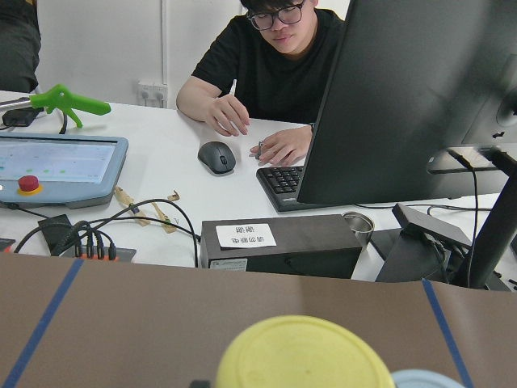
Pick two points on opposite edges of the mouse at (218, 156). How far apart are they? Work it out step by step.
True size: about 6.6 cm
Edge pixels: (206, 167), (229, 147)
Size in the image = sqrt((229 - 206)^2 + (167 - 147)^2) = 30 px
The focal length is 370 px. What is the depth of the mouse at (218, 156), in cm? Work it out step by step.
Depth = focal length * true size / size in the image = 370 * 6.6 / 30 = 81.4 cm
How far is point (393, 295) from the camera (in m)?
0.426
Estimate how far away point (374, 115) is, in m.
0.432
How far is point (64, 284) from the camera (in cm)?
38.2
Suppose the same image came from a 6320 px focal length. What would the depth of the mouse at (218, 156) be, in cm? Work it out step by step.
Depth = focal length * true size / size in the image = 6320 * 6.6 / 30 = 1390.4 cm
